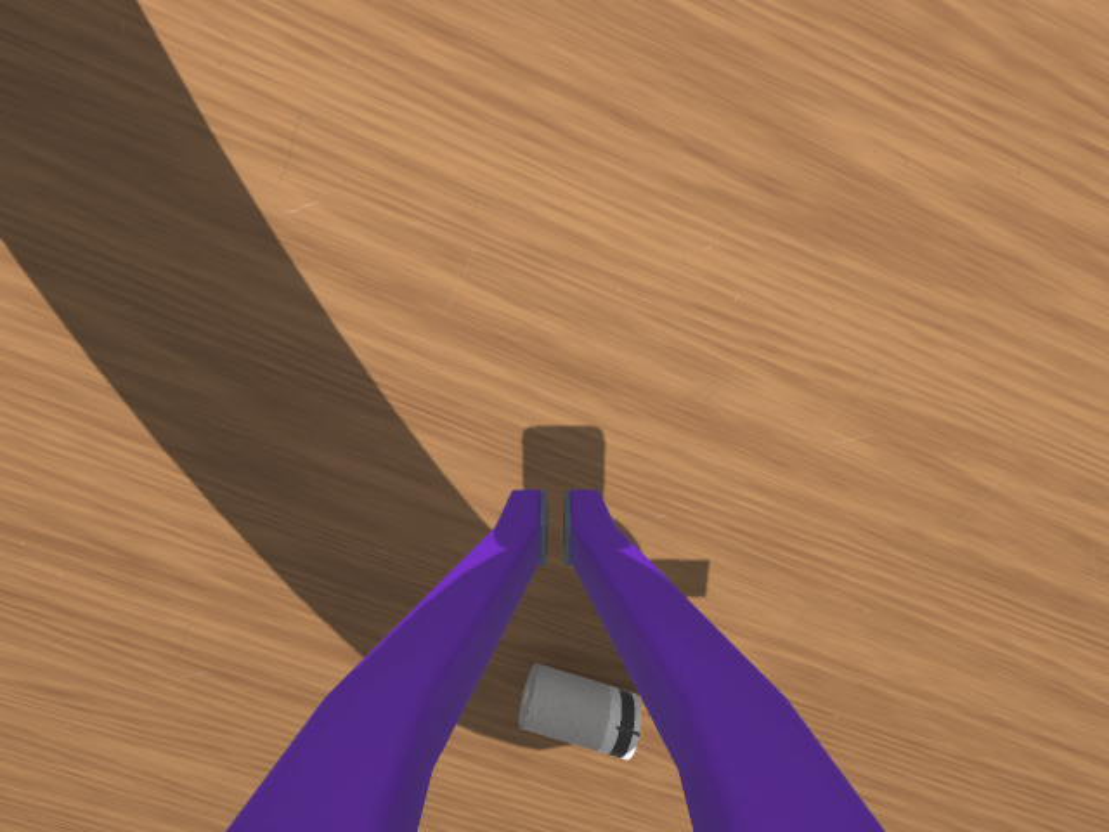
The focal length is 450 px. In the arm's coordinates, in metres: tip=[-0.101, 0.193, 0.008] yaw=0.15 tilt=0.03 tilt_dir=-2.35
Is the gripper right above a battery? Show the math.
Battery: at (581, 711)
Going straight down, the gripper lands at: (559, 438)
Offset right in the image ~ 0.011 m
Offset up in the image ~ -0.117 m
Image right, in the arm's axes = (cos(yaw), sin(yaw)) = (cos(0.15), sin(0.15)) = (0.989, 0.149)
Image up, in the arm's axes = (-sin(yaw), cos(yaw)) = (-0.149, 0.989)
Move = offset right * image right + offset up * image up = 0.011 * (0.989, 0.149) + (-0.117) * (-0.149, 0.989) = (0.028, -0.114) m
Target = tip + move = (-0.101, 0.193) + (0.028, -0.114) = (-0.073, 0.079) m
Distance to move = sqrt(0.028**2 + (-0.114)**2) = 0.117 m
Lined up (within 0.02 m)? 0.117 >= 0.02, so no
